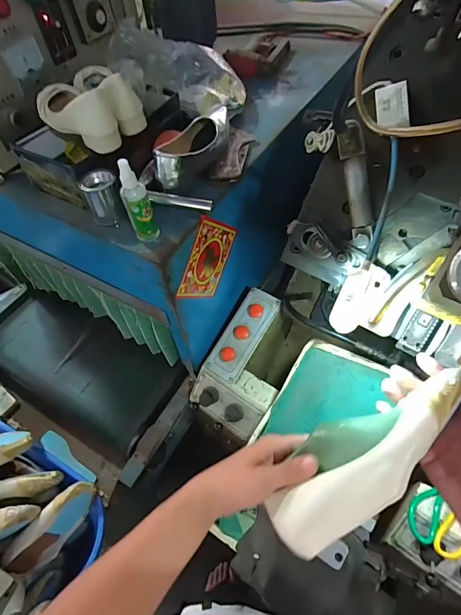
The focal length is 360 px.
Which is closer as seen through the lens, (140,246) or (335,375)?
(140,246)

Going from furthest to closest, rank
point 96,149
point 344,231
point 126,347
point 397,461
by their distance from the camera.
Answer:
point 126,347 > point 96,149 > point 344,231 > point 397,461

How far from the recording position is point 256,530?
0.518 m

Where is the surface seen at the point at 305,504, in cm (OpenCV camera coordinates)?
(7.7, 20.2, 36.9)

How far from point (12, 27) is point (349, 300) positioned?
749 millimetres

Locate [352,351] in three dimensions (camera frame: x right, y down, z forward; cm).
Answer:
(23.9, 8.7, 70.5)

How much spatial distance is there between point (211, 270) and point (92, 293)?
0.330 metres

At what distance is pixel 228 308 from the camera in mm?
913

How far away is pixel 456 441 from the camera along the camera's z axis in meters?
0.390

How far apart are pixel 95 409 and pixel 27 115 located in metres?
0.699

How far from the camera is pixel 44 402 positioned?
3.381 feet

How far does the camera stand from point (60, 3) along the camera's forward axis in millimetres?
684

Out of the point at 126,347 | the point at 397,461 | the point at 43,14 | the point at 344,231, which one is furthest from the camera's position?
the point at 126,347

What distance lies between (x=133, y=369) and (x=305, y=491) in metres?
0.729

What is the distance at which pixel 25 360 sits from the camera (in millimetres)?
1047

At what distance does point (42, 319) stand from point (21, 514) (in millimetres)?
570

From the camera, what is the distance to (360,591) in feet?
1.441

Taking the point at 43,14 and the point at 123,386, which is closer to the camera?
the point at 43,14

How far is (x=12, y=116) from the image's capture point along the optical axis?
27.20 inches

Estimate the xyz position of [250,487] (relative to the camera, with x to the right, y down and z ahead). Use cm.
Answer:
(2.2, 19.7, 39.5)

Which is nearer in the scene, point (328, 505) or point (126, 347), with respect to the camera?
point (328, 505)

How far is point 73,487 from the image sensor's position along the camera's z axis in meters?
0.714

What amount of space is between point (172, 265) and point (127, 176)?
6.08 inches
